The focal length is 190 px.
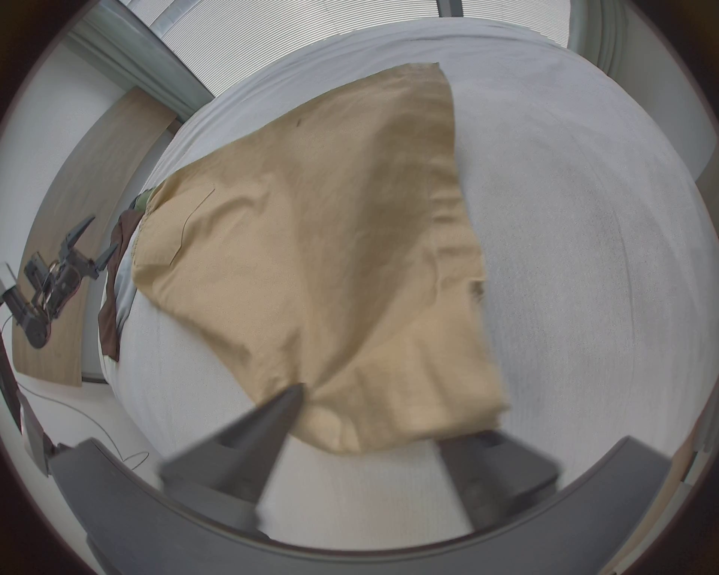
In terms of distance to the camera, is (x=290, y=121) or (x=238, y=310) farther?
(x=290, y=121)

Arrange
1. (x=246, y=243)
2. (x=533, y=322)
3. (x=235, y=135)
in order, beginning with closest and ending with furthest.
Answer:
(x=533, y=322) < (x=246, y=243) < (x=235, y=135)

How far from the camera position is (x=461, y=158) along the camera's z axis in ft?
0.37

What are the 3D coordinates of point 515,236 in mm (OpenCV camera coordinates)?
(91, -30, 91)

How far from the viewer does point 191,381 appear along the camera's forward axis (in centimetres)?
14.6

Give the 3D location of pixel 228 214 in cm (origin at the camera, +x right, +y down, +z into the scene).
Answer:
(-12.7, -7.2, 16.2)

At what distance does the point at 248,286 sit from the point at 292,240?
0.05 meters

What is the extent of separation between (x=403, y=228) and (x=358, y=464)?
0.449 feet

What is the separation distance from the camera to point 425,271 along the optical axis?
0.316ft

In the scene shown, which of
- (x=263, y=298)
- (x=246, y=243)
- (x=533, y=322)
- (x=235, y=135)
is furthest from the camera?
(x=235, y=135)

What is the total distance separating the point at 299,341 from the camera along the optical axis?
0.11 metres

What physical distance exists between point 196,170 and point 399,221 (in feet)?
0.97

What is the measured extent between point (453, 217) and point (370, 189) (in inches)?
1.89

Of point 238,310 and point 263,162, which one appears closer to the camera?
point 238,310

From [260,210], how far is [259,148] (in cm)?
8.5

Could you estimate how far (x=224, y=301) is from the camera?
0.436 ft

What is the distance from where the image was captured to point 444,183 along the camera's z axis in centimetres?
10.0

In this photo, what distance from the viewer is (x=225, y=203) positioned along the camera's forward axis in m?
0.16

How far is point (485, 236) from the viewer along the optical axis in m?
0.10

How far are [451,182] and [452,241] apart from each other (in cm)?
3.8

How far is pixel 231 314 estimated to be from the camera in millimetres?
126

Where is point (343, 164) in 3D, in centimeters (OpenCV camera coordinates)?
(-0.9, -7.4, 10.5)

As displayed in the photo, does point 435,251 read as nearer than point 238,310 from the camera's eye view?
Yes
